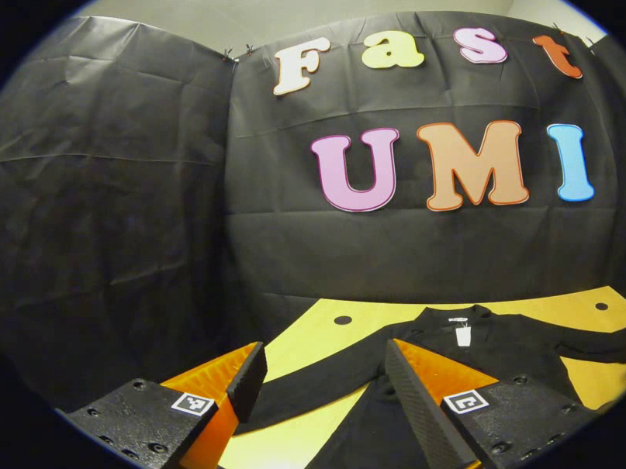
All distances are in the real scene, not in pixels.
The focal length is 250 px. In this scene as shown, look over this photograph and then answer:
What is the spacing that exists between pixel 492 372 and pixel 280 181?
913mm

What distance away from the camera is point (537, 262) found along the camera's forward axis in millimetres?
526

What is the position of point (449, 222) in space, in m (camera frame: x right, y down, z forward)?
(0.407, -0.040, 0.652)

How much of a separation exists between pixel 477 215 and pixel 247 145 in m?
0.90

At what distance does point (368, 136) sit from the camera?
717 millimetres

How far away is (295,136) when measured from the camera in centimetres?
84.5

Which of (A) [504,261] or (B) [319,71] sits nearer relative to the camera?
(A) [504,261]

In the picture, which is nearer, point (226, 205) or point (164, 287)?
point (164, 287)

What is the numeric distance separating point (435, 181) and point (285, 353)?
671mm

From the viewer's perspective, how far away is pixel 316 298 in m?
0.88

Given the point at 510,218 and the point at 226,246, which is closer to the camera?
the point at 510,218

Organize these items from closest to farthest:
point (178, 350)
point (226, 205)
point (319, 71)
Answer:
1. point (178, 350)
2. point (319, 71)
3. point (226, 205)

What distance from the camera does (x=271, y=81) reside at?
0.87 metres

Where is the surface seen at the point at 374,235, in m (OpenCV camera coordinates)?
(0.195, 0.004, 0.764)

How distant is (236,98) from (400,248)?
3.379 ft

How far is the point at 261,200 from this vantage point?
3.028ft

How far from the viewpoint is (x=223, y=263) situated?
0.94 m

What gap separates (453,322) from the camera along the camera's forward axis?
52.6 cm

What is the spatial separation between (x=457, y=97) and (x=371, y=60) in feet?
1.14

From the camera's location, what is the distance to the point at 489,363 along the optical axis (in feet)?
1.07

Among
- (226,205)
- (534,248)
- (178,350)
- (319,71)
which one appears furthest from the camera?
(226,205)

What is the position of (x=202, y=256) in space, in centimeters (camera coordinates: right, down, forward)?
(-40.2, 9.4, 82.3)

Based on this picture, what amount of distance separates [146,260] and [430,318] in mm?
825
